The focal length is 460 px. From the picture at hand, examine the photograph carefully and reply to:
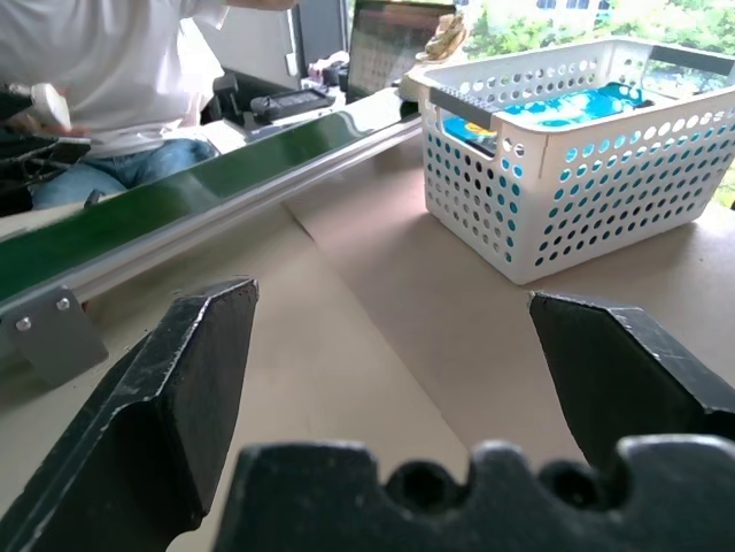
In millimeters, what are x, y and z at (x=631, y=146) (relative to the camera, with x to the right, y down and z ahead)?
(187, -89, 312)

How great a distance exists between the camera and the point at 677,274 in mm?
369

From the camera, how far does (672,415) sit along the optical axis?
0.204ft

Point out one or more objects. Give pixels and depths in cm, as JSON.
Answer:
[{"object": "seated person", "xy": [116, 69], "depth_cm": 86.3}]

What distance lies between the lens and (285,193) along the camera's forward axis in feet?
1.149

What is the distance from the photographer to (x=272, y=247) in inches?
16.61

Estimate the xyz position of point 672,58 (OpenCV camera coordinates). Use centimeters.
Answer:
(28.6, -20.0, 41.3)

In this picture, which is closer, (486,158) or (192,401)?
(192,401)

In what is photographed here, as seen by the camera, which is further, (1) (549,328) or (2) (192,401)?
(1) (549,328)

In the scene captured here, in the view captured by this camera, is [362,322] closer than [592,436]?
No

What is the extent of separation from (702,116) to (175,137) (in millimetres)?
910

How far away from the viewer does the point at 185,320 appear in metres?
0.072

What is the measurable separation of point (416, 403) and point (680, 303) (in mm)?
224

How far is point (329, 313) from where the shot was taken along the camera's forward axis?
1.156 feet

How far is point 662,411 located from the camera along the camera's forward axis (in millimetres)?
64

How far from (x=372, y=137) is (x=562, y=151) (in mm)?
174

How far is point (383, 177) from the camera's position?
52.7cm

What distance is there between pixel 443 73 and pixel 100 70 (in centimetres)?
75.6
